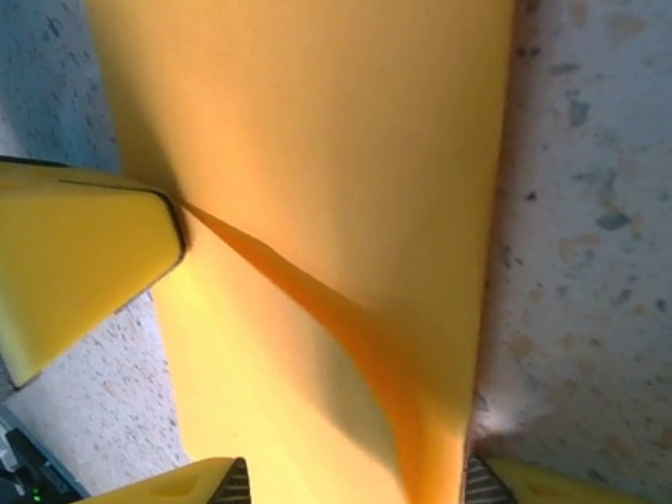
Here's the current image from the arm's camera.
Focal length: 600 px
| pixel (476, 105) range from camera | 6.6 cm. |
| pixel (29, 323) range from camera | 10.3 cm. |
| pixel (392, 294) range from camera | 8.7 cm. |
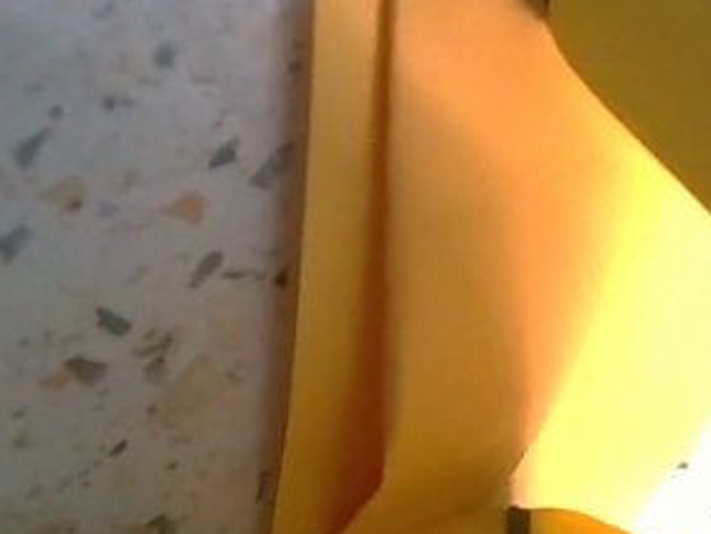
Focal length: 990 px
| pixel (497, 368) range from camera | 7.6 cm. |
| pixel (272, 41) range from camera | 5.4 cm. |
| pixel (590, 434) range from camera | 9.3 cm. |
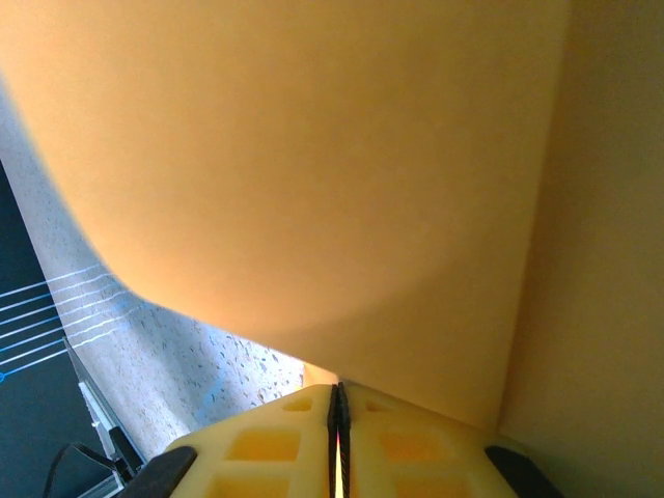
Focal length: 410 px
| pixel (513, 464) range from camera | 5.8 cm. |
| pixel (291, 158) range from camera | 8.4 cm. |
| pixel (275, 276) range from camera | 10.2 cm. |
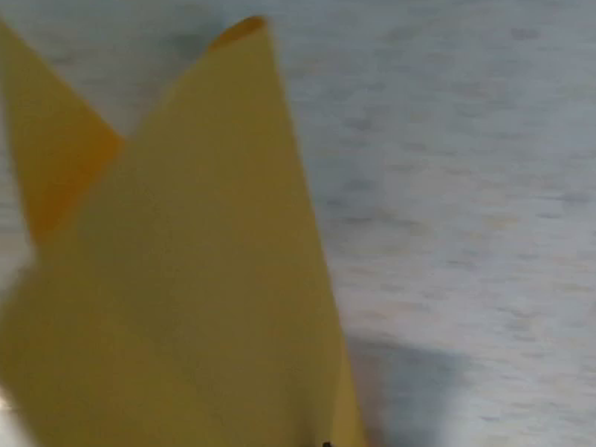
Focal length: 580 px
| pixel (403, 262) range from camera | 14.0 cm. |
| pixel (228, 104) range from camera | 10.5 cm. |
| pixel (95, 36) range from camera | 10.0 cm. |
